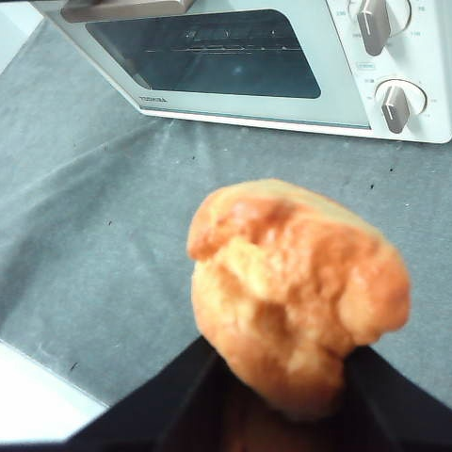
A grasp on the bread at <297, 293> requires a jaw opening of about 4.7 cm.
